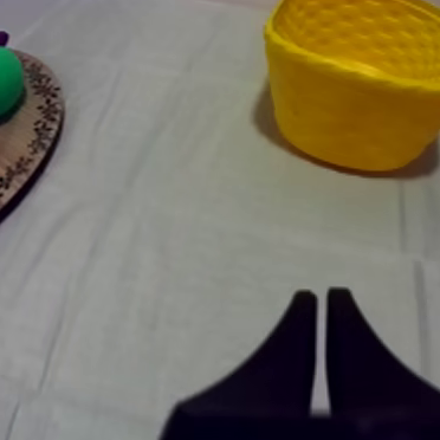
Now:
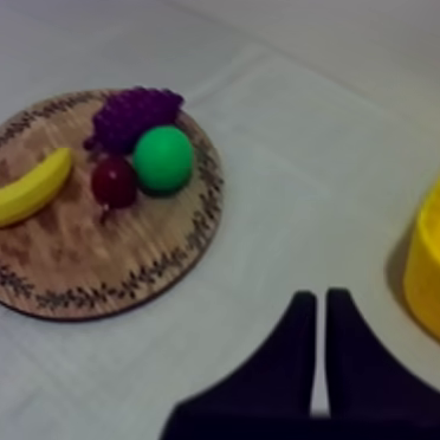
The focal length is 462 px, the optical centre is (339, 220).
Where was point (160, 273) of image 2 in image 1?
[7, 186]
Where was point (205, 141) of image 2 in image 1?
[36, 63]
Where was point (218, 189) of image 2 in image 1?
[55, 96]
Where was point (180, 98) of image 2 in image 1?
[5, 35]
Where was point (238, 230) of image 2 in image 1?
[84, 127]
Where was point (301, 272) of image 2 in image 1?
[161, 144]
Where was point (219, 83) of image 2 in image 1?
[43, 24]
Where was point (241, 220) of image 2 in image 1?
[86, 118]
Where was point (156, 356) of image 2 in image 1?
[19, 272]
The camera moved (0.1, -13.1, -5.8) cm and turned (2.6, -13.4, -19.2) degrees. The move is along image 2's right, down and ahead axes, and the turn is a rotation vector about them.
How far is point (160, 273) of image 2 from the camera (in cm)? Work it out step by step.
Same point in image 1: (7, 186)
Lens distortion: too large to triangulate
Depth by eye ≈ 39.5 cm
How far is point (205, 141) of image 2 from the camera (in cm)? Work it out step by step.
Same point in image 1: (36, 63)
Lens distortion: too large to triangulate
Depth by eye ≈ 50.1 cm
